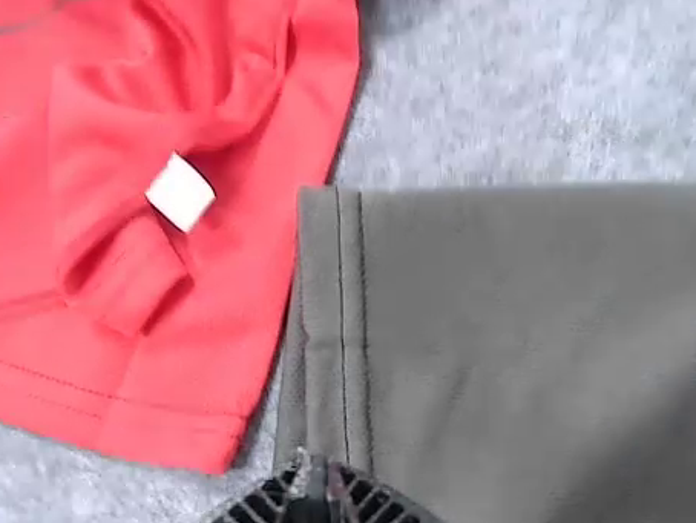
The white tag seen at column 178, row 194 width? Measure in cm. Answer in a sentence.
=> The estimated width of the white tag seen at column 178, row 194 is 1.7cm.
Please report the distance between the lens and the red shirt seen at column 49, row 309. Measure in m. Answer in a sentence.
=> In camera coordinates, the red shirt seen at column 49, row 309 has a depth of 0.221m.
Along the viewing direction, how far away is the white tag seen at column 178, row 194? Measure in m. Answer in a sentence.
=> Measured from the camera, the white tag seen at column 178, row 194 is 0.207m away.
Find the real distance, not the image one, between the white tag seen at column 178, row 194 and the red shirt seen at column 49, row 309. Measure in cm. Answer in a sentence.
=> Taking depth into account, the white tag seen at column 178, row 194 and the red shirt seen at column 49, row 309 are 5.7cm apart.
